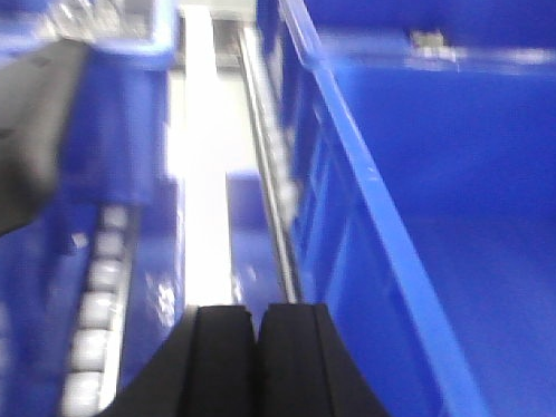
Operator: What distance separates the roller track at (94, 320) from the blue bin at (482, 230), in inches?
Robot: It's about 15.2 inches.
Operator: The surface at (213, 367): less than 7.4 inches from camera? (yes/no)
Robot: Yes
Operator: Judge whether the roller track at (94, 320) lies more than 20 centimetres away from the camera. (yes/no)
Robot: Yes
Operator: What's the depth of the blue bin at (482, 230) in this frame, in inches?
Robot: I'd say 22.7 inches.
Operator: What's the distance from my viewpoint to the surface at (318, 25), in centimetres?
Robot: The depth is 95.1 centimetres.
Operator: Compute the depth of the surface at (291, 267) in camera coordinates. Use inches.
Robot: That's 20.6 inches.
